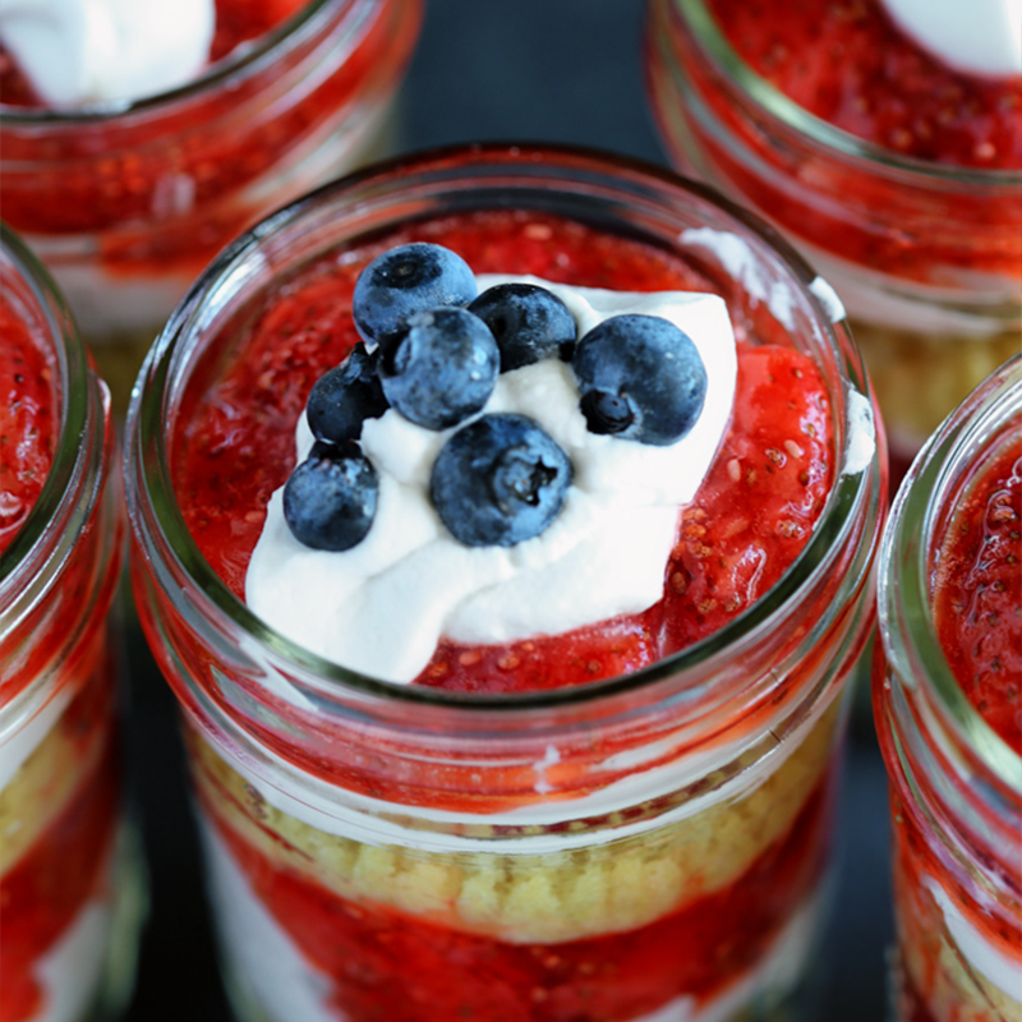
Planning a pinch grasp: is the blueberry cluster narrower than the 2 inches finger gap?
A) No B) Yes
B)
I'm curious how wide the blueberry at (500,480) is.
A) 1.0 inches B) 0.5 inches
B)
